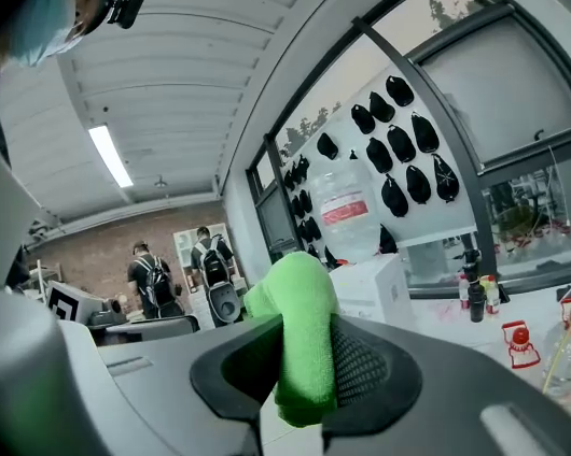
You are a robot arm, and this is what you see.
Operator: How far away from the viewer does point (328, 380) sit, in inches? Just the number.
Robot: 2.8
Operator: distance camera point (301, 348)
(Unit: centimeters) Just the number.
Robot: 8.1
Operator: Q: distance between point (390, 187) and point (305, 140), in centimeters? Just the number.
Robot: 109.0
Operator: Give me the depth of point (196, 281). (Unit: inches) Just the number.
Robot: 116.2
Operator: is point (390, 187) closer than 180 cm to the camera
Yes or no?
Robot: Yes
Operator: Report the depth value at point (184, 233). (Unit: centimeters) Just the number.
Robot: 311.0
